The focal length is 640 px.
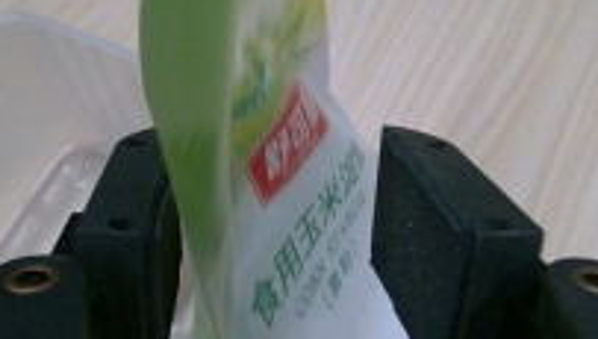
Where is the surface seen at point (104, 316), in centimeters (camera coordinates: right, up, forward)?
(-2.5, -1.9, 7.9)

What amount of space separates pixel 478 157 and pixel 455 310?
242 millimetres

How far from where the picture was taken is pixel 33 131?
1.000 feet

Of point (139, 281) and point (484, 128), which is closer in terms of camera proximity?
point (139, 281)

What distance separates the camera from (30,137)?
1.001 ft

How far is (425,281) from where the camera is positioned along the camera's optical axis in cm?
9.3

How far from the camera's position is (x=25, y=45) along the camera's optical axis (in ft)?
0.86

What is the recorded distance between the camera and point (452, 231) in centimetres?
8.4

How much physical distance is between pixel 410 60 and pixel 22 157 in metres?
0.21

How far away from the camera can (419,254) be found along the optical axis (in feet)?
0.31

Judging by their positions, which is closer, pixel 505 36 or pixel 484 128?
pixel 484 128

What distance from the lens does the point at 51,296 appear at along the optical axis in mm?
68

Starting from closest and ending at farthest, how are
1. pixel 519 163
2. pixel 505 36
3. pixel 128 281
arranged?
pixel 128 281 → pixel 519 163 → pixel 505 36

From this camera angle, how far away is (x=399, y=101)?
0.33 metres

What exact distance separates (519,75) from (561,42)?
30mm

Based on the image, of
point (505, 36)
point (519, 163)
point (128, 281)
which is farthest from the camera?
point (505, 36)

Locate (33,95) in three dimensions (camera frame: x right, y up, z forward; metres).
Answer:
(-0.124, 0.035, 0.289)

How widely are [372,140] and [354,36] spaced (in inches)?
2.56

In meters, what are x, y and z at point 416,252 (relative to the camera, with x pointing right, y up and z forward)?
(0.017, -0.012, 0.096)

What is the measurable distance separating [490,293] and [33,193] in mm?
280

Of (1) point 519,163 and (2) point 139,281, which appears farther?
(1) point 519,163

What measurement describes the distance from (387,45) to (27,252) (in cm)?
21.4

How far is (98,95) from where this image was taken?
282 mm
